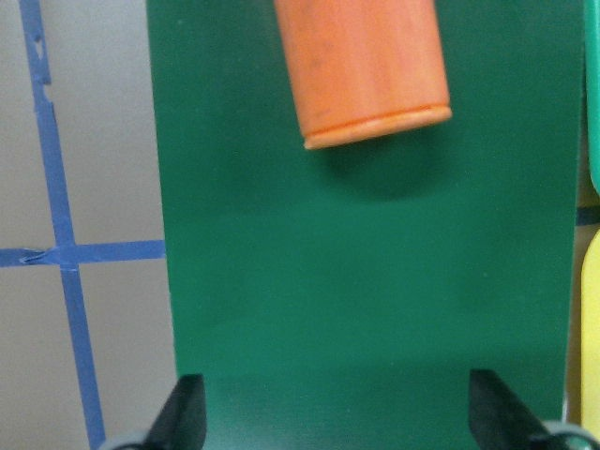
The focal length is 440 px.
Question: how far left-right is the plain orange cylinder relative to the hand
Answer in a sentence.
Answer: It comes to 7 millimeters to the right.

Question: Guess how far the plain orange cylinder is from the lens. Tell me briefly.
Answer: 124 millimeters.

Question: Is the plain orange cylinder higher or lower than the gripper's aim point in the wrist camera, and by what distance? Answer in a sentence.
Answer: Moving 108 millimeters up aligns it.

